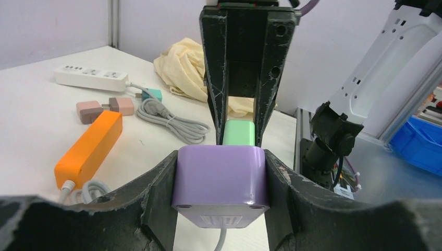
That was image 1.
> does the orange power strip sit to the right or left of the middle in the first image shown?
left
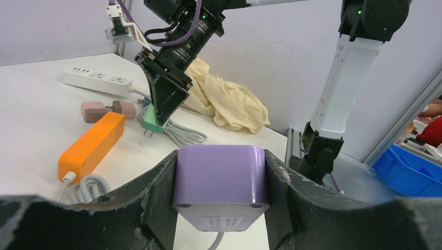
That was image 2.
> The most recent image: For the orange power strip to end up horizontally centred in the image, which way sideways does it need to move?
right
